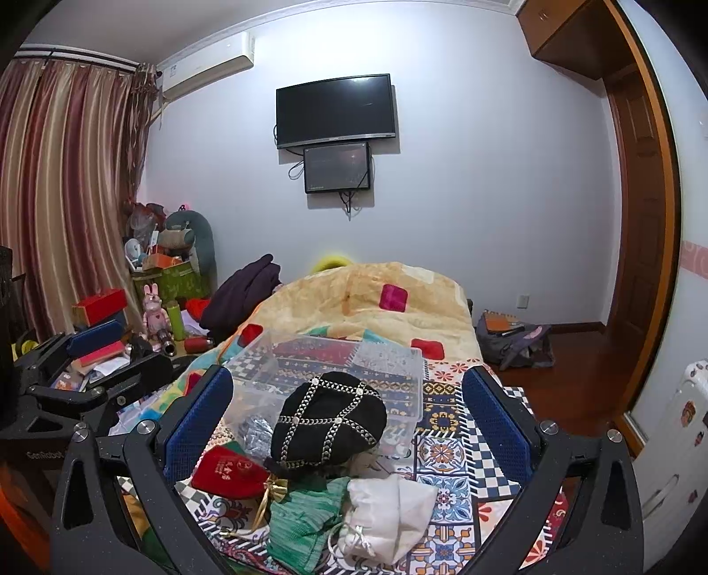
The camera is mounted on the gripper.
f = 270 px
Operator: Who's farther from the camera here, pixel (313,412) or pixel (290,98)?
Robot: pixel (290,98)
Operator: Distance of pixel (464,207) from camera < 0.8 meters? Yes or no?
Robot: no
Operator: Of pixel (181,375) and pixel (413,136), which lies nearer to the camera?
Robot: pixel (181,375)
